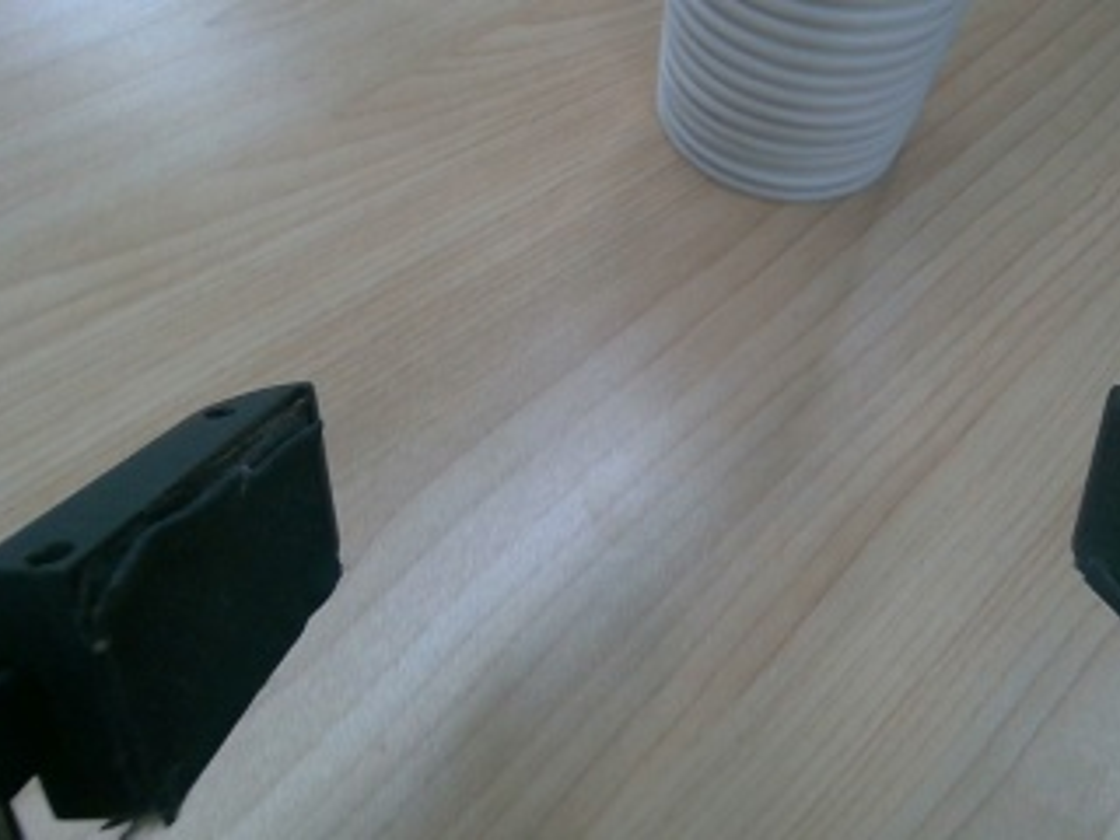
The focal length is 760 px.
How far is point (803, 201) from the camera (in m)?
0.20
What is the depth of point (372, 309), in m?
0.18
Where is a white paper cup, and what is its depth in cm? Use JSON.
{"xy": [796, 78], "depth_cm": 17.0}
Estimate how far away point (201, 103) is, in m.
0.20
